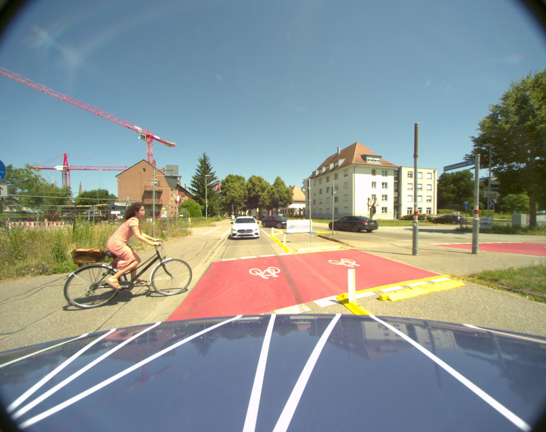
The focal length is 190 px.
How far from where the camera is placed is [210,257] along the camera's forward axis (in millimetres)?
7258

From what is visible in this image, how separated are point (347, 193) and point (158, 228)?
3915cm

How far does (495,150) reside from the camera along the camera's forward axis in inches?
622

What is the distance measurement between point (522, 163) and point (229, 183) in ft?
228

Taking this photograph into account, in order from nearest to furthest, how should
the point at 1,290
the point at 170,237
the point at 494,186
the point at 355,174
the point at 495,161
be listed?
the point at 1,290
the point at 170,237
the point at 495,161
the point at 494,186
the point at 355,174

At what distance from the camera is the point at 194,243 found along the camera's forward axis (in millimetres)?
10376

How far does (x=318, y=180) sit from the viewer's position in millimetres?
54856

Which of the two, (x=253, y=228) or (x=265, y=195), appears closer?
(x=253, y=228)

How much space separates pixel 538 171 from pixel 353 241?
16891 millimetres

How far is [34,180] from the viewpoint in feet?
140

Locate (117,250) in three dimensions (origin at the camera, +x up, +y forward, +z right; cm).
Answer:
(-55, 332, -271)

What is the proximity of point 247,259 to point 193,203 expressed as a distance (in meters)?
43.7

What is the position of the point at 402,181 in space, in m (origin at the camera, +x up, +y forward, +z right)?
(8.25, 42.96, 28.88)

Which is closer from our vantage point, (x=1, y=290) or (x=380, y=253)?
(x=1, y=290)

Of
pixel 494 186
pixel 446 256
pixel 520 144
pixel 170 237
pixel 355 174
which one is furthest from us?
pixel 355 174

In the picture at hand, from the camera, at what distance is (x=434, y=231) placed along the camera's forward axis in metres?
18.0

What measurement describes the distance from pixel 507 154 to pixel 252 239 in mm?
20787

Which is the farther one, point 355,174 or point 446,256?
point 355,174

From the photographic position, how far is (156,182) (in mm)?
40624

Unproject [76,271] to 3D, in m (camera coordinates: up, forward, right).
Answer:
(-0.77, 2.79, -2.88)

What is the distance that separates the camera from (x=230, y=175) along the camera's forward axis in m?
78.0

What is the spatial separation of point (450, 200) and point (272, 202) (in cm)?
6203

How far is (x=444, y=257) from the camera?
715cm
